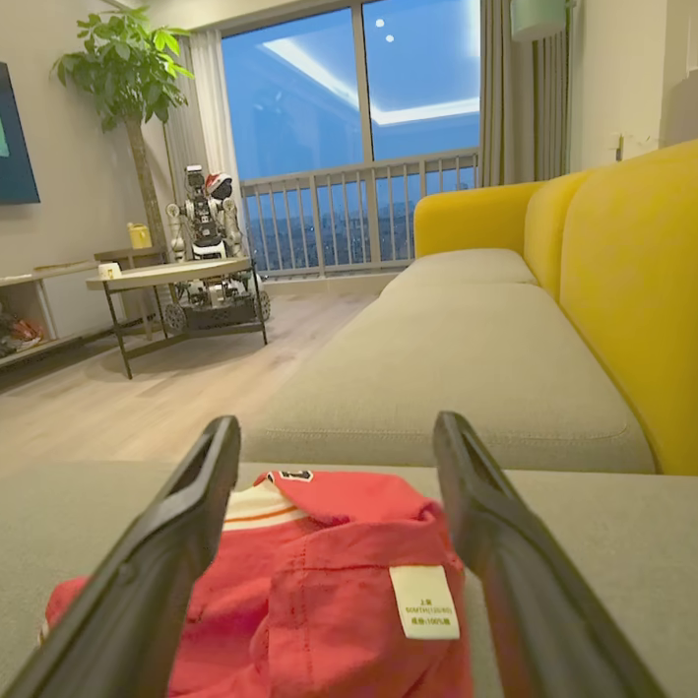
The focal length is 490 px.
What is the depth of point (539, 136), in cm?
294.0
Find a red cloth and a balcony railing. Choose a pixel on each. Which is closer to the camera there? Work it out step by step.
Red cloth: at (291, 636), depth: about 20.2 cm
Balcony railing: at (326, 216), depth: about 366.9 cm
Comparison: 20.2 < 366.9
Closer to the camera: red cloth
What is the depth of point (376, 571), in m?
0.21
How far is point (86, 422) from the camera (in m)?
1.72
